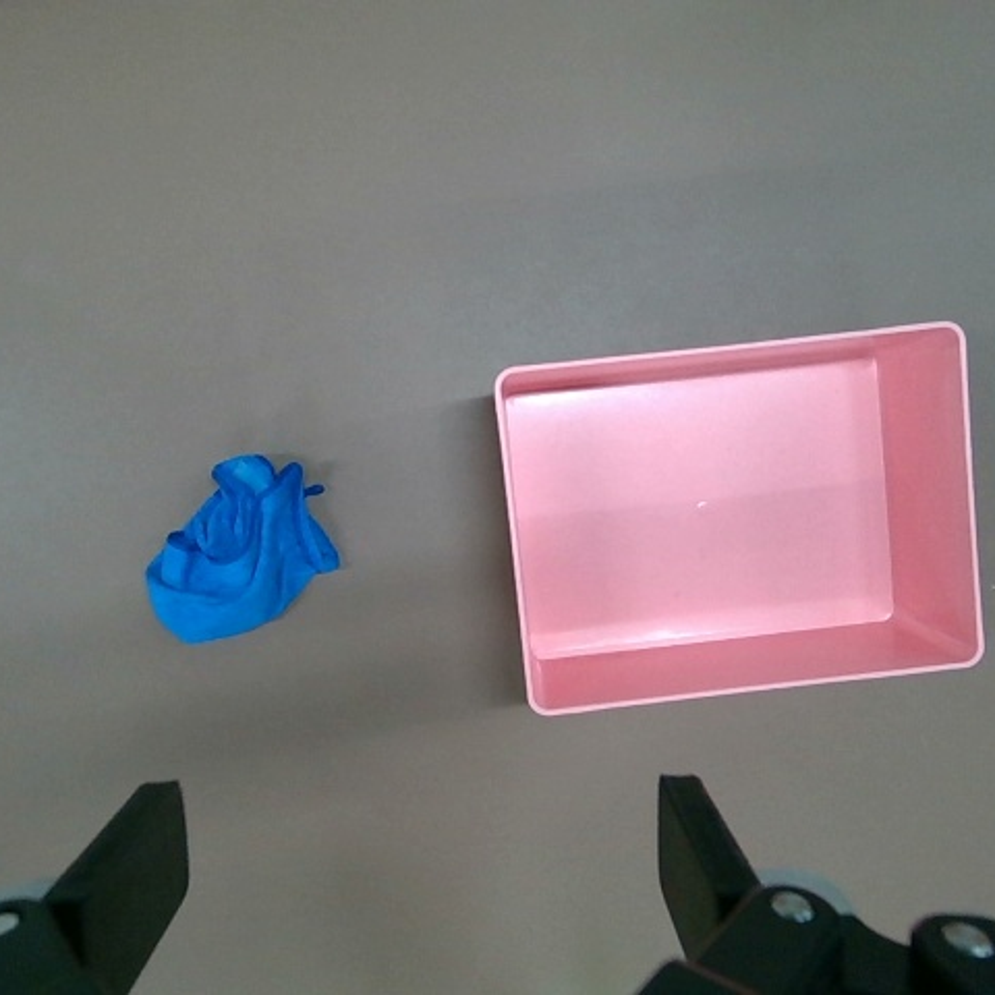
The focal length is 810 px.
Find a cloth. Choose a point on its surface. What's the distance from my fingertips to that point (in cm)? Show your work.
Where the fingertips would meet: at (422, 792), depth: about 16.4 cm
Cloth: at (237, 554), depth: about 62.2 cm
Forward = object depth - fingertip depth = 62.2 - 16.4 = 45.8 cm
Right of the fingertips: about -17.4 cm
Down from the fingertips: about -1.8 cm
Straight-line distance = sqrt(forward^2 + right^2 + down^2) = sqrt(45.8^2 + (-17.4)^2 + (-1.8)^2) = 49.0 cm
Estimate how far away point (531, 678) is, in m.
0.571
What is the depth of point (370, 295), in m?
0.625
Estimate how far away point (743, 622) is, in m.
0.647
